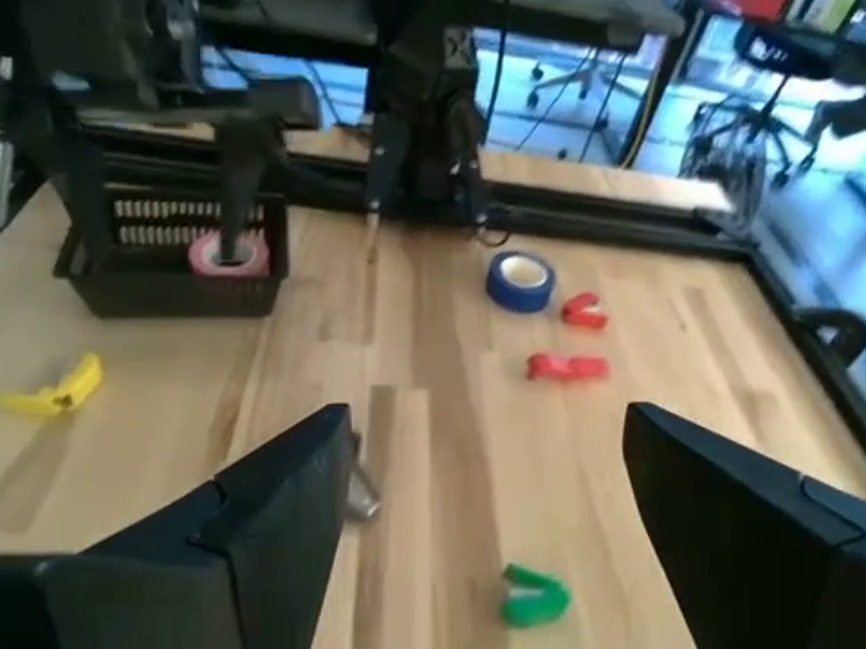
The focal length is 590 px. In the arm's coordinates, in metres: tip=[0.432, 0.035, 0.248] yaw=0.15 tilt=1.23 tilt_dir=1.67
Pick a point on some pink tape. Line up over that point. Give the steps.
Pink tape: pixel (228, 256)
Where the gripper would land: below the picture
Offset right in the picture ~ -0.121 m
Offset up in the picture ~ 0.212 m
Picture right, in the arm's axes = (cos(yaw), sin(yaw)) = (cos(0.15), sin(0.15)) = (0.989, 0.149)
Picture up, in the arm's axes = (-sin(yaw), cos(yaw)) = (-0.149, 0.989)
Move = offset right * picture right + offset up * picture up = -0.121 * (0.989, 0.149) + 0.212 * (-0.149, 0.989) = (-0.151, 0.192) m
New position = tip + move = (0.432, 0.035) + (-0.151, 0.192) = (0.281, 0.227) m
Distance to move = sqrt((-0.151)**2 + 0.192**2) = 0.244 m
Lined up to begin with (within 0.02 m)? 0.244 >= 0.02, so no
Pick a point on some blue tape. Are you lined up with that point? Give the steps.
Blue tape: pixel (520, 278)
Where the gripper would land: below the picture
Offset right in the picture ~ 0.092 m
Offset up in the picture ~ 0.373 m
Picture right, in the arm's axes = (cos(yaw), sin(yaw)) = (cos(0.15), sin(0.15)) = (0.989, 0.149)
Picture up, in the arm's axes = (-sin(yaw), cos(yaw)) = (-0.149, 0.989)
Move = offset right * picture right + offset up * picture up = 0.092 * (0.989, 0.149) + 0.373 * (-0.149, 0.989) = (0.035, 0.383) m
New position = tip + move = (0.432, 0.035) + (0.035, 0.383) = (0.467, 0.418) m
Distance to move = sqrt(0.035**2 + 0.383**2) = 0.385 m
Lined up (within 0.02 m)? 0.385 >= 0.02, so no
